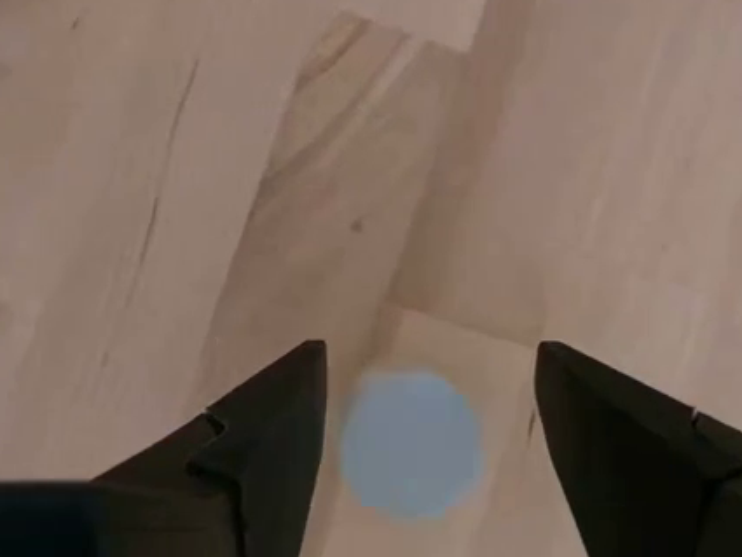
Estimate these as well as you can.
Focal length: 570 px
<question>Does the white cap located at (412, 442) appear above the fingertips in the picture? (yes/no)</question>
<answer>no</answer>
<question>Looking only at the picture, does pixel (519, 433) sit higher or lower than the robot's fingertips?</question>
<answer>lower</answer>
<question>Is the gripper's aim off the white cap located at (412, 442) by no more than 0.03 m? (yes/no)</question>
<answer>no</answer>
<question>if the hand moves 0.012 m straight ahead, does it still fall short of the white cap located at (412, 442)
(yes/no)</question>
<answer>yes</answer>
